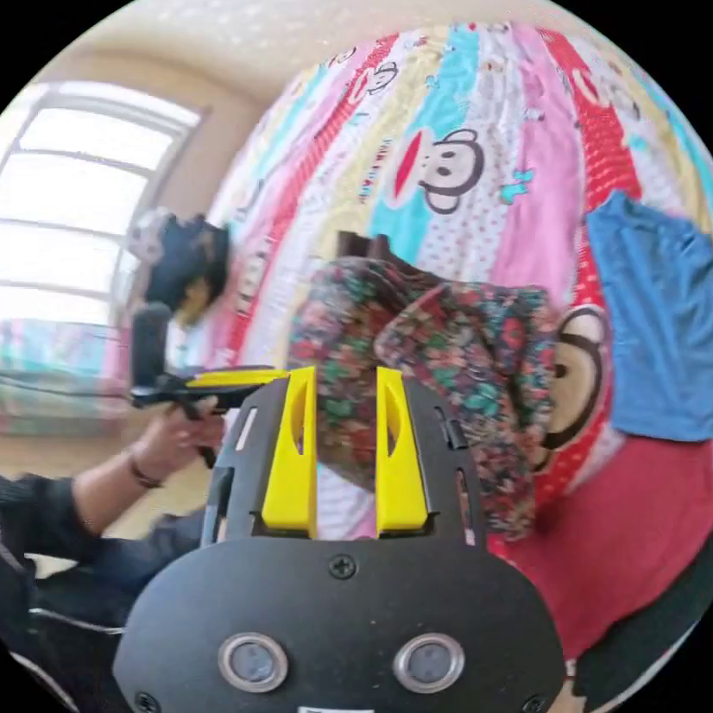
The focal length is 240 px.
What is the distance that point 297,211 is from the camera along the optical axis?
444mm

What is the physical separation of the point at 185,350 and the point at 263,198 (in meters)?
0.52

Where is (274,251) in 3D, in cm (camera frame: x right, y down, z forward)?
(-16.7, -22.3, 46.7)

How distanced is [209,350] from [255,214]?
38.5 centimetres

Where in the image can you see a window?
[58,208]

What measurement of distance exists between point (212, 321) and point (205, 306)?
57 mm

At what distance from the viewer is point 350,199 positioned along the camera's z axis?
0.36 meters

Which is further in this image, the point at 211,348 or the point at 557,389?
the point at 211,348

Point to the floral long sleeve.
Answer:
[444,345]

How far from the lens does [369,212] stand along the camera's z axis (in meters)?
0.34

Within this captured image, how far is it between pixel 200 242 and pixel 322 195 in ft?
1.27

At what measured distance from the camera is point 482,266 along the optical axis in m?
0.25

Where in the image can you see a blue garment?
[671,320]

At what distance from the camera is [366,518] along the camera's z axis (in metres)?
0.26

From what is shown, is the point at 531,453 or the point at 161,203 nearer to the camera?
the point at 531,453

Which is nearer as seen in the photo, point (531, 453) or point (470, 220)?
point (531, 453)

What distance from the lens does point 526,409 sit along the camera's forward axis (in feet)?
0.63

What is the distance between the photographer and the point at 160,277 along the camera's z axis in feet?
1.54

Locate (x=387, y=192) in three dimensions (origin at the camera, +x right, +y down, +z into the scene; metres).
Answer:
(0.049, -0.251, 0.324)

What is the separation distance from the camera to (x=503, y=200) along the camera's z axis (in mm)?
237
